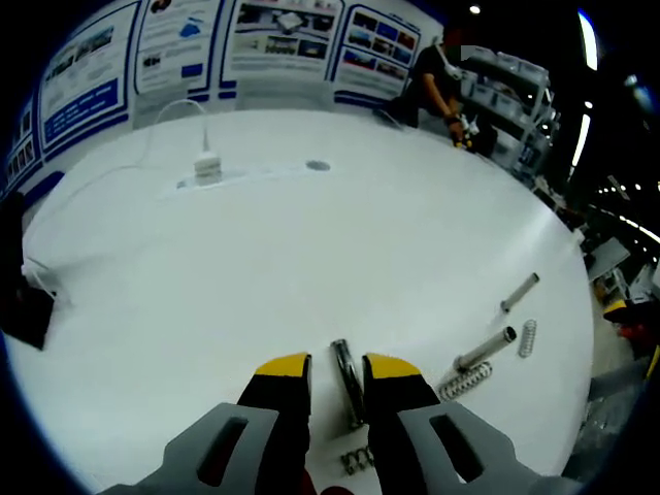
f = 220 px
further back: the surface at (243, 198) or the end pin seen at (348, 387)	the surface at (243, 198)
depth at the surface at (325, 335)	144 millimetres
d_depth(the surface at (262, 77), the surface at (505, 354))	454 millimetres
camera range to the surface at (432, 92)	903 millimetres
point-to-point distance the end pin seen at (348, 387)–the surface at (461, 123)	1341 millimetres
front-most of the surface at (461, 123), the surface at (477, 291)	the surface at (477, 291)
